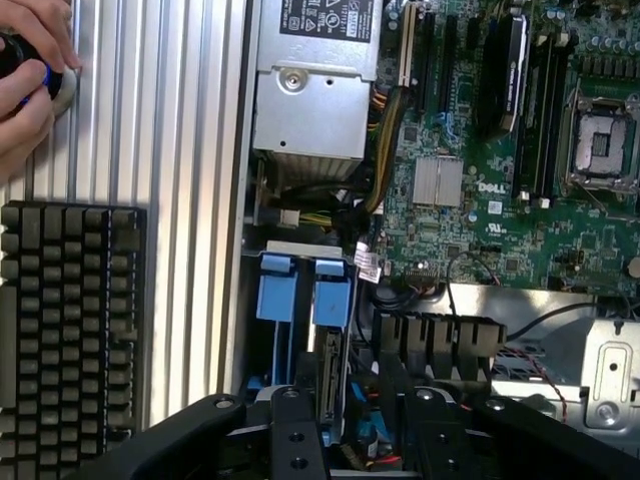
(1) What distance is the point at <468, 236> from the camera at? (in centimetres)
Solution: ~37.7 centimeters.
(2) Which lies at the greater depth: the point at <220, 139> or the blue cage at <276, 290>?
Solution: The point at <220, 139>.
(3) Depth comparison between the point at <92, 243> and the point at <638, 326>: which is farther?
Solution: The point at <92, 243>.
(4) The point at <489, 151> — depth? (in centimetres)
Solution: ~37.3 centimeters.
(5) Depth to the point at <530, 361>, please. (in centimetres)
Solution: ~34.5 centimeters.
